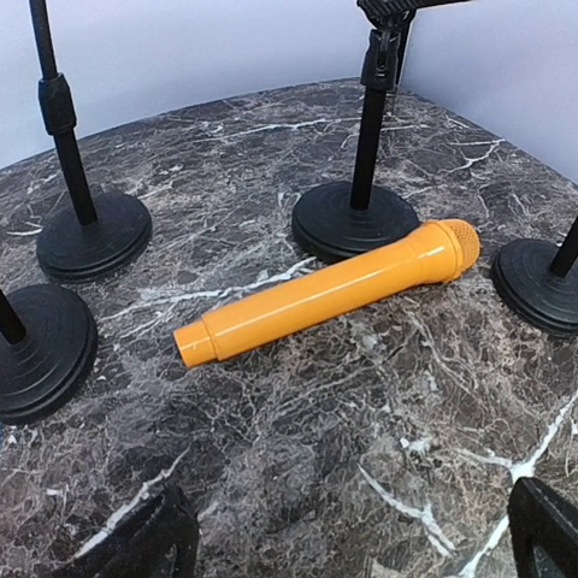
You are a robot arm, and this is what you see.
Operator: Still short of the orange microphone near 442,249 after the jaws advance 10 centimeters straight ahead?
(A) No
(B) Yes
Robot: (B) Yes
Operator: Is the orange microphone near 442,249 further left than the gripper is?
(A) Yes
(B) No
Robot: (B) No
